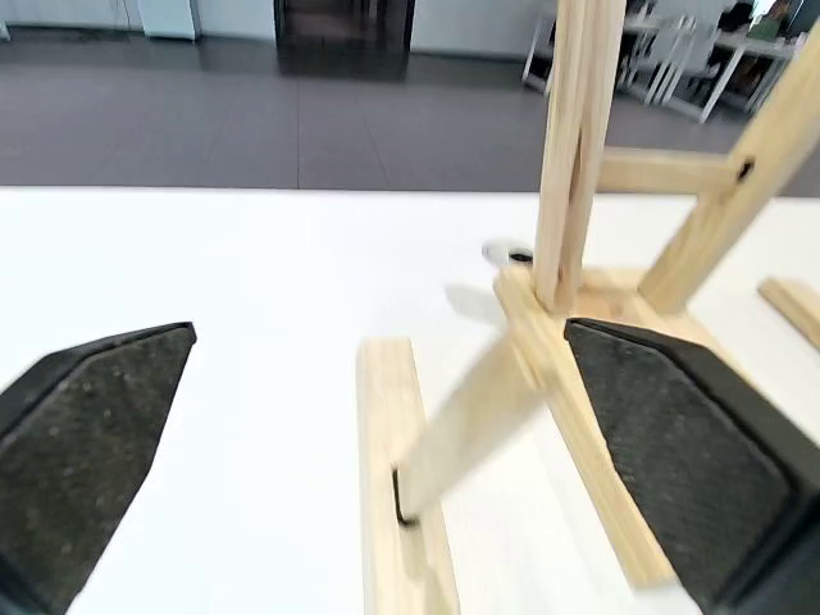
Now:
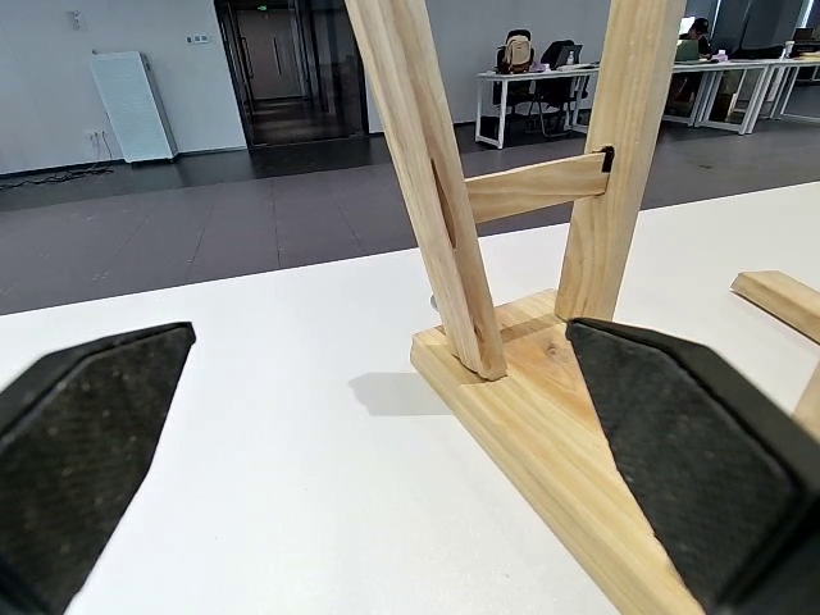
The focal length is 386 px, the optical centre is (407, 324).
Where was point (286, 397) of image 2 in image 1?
[346, 315]
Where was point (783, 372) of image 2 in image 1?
[784, 371]
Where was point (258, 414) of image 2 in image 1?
[322, 325]
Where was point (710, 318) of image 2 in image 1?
[731, 312]
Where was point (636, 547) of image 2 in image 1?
hidden
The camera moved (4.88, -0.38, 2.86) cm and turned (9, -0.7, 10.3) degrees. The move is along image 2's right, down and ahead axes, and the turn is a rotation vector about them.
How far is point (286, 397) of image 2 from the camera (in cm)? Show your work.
In image 1: (346, 315)
Lens distortion: small
Without the rotation = (346, 315) rotated by (-9, 0.7, -10.3) degrees = (355, 386)
Disparity in x = 355 - 286 = 69 px
Pixels from centre = 355 - 407 = -52 px
Depth = (focal length × move right - pixels from centre × move ahead) / disparity = (386 × 4.88 - (-52) × 2.86) / 69 = (1883.68 - (-148.72)) / 69 = 2032.4 / 69 = 29.5 cm
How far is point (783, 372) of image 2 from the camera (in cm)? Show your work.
In image 1: (784, 371)
Lens distortion: small
Without the rotation = (784, 371) rotated by (-9, 0.7, -10.3) degrees = (808, 363)
Disparity in x = 808 - 783 = 25 px
Pixels from centre = 808 - 407 = 401 px
Depth = (focal length × move right - pixels from centre × move ahead) / disparity = (386 × 4.88 - 401 × 2.86) / 25 = (1883.68 - 1146.86) / 25 = 736.82 / 25 = 29.5 cm
